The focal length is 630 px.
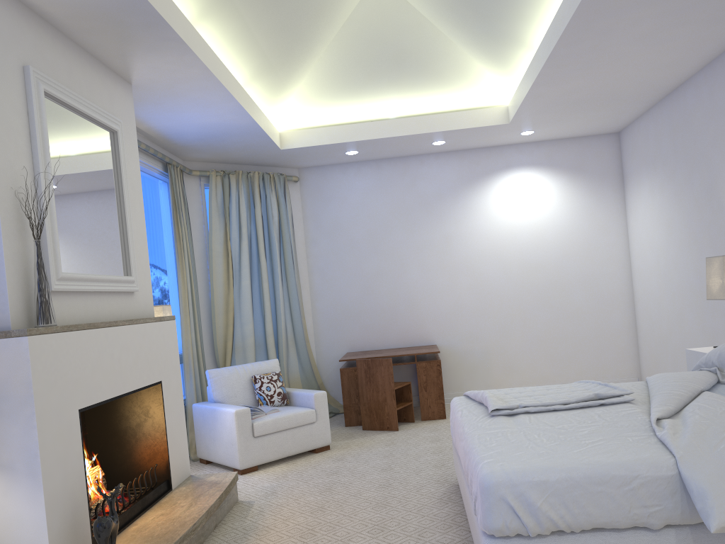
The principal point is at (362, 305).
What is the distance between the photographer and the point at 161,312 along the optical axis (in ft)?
12.7

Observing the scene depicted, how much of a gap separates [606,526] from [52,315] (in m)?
2.19

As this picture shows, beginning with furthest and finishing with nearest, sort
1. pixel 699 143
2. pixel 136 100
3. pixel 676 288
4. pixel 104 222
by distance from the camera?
1. pixel 676 288
2. pixel 699 143
3. pixel 136 100
4. pixel 104 222

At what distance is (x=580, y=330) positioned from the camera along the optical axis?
6.17 meters

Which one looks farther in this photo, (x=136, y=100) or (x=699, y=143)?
(x=699, y=143)

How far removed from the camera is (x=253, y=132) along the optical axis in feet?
16.1

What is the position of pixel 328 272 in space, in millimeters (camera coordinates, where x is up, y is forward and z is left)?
(337, 6349, 348)

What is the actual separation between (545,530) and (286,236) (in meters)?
4.45

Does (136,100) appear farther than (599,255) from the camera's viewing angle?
No

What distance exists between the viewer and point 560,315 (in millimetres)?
6183

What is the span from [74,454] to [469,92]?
168 inches

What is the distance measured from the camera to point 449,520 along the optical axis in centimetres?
309

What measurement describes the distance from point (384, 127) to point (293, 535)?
11.9 ft

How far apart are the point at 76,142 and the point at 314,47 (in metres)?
2.39

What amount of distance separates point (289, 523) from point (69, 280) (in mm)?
1621

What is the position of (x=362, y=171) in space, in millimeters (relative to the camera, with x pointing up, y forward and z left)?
(1346, 6303, -4)

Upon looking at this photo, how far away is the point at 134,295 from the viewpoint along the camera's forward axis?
3.45 m

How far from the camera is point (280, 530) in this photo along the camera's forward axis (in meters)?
3.16

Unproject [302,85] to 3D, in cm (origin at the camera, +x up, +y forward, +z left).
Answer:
(184, 524, 50)

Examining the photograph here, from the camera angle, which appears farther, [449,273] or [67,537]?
[449,273]

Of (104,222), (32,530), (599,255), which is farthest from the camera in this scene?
(599,255)

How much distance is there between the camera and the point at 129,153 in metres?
3.56

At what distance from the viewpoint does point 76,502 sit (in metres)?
2.52
